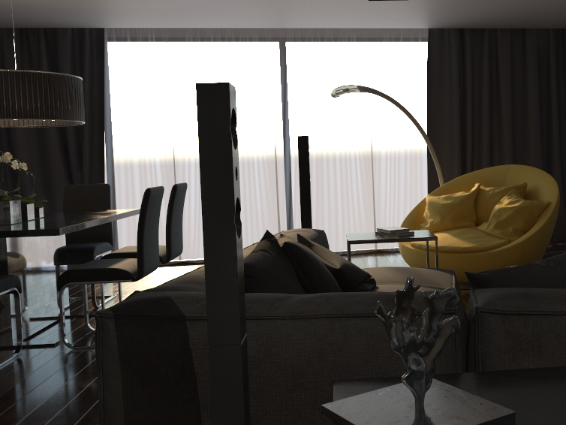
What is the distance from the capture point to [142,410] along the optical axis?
1956 mm

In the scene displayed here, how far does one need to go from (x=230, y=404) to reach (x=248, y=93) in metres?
6.22

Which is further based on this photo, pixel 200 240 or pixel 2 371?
pixel 200 240

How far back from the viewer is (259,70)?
742 cm

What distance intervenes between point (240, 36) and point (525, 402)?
6.57 meters

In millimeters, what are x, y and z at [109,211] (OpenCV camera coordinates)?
(-1316, -14, 5408)

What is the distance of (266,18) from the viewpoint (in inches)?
255

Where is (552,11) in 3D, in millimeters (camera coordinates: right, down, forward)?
(2637, -1985, 6138)

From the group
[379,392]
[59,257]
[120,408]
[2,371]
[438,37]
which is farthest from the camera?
[438,37]

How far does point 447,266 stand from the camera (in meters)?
5.22

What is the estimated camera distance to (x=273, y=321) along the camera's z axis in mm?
1890

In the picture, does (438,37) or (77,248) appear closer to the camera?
(77,248)

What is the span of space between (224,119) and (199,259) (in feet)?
20.3

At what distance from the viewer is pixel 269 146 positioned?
7.52 metres

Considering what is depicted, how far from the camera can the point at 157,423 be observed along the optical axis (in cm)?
194

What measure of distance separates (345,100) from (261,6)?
73.3 inches

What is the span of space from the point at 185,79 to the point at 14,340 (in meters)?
3.80

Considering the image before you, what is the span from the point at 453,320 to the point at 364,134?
629 centimetres

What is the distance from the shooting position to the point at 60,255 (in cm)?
520

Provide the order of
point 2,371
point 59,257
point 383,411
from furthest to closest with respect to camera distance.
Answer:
point 59,257 > point 2,371 > point 383,411

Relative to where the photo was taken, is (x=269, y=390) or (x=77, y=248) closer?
(x=269, y=390)

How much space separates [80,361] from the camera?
403cm

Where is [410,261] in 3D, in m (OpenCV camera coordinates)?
(1.09, 0.43, 5.61)
